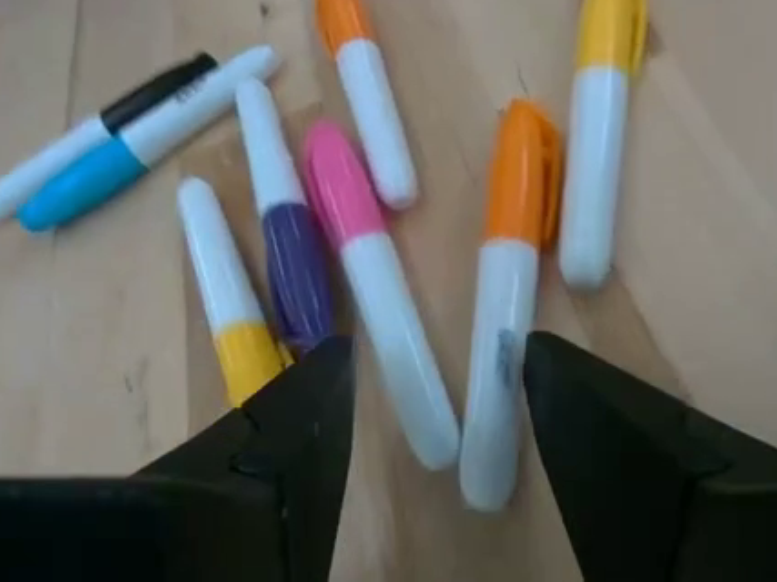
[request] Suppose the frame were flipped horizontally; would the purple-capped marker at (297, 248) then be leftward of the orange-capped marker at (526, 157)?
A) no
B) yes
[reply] A) no
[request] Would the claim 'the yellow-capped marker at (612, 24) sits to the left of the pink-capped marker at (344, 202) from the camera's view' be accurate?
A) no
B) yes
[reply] A) no
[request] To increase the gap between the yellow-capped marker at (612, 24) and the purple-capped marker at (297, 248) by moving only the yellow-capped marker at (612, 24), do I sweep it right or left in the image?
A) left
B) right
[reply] B) right
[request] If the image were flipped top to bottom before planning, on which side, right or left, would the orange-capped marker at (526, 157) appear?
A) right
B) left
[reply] A) right
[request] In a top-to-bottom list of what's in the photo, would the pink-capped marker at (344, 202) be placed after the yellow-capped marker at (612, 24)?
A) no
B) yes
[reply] B) yes
